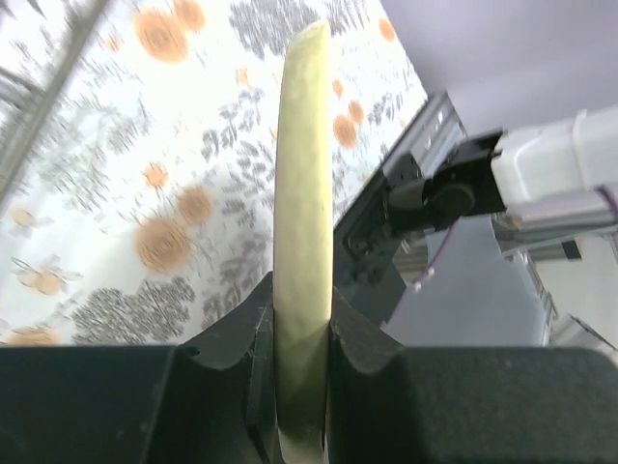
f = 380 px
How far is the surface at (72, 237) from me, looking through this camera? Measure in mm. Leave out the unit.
244
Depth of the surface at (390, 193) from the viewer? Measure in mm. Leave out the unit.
461
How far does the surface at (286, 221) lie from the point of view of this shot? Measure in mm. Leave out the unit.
98
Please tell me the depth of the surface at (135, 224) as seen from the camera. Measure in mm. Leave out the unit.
272
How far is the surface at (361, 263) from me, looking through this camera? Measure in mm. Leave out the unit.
425
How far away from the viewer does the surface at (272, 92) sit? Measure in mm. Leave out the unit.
380
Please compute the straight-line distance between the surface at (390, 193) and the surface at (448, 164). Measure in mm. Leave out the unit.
94
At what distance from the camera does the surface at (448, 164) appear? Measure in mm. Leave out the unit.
378
